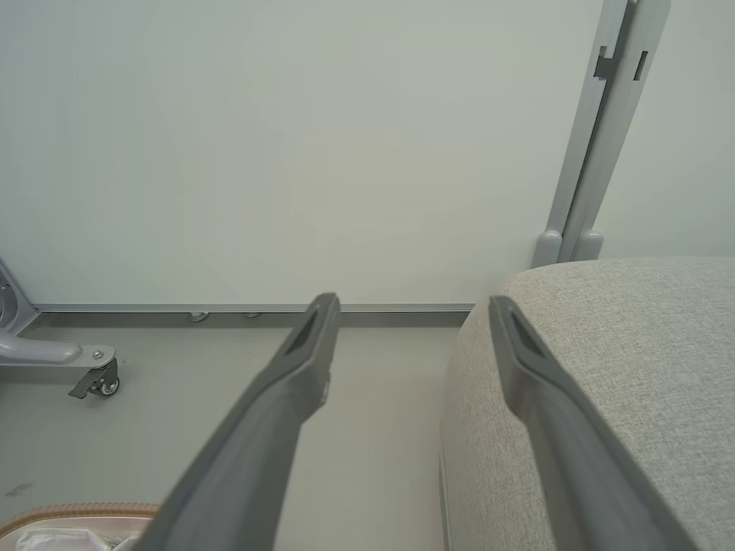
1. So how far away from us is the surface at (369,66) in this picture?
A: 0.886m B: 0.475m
B
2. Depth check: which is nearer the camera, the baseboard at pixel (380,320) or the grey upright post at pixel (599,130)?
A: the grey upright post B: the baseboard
A
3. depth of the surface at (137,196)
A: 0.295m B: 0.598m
B
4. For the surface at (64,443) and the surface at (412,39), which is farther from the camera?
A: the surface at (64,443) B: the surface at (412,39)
A
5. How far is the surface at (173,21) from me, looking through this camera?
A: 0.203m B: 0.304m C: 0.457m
C
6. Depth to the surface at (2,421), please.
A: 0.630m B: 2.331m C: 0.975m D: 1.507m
A
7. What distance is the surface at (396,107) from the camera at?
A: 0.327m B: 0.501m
B
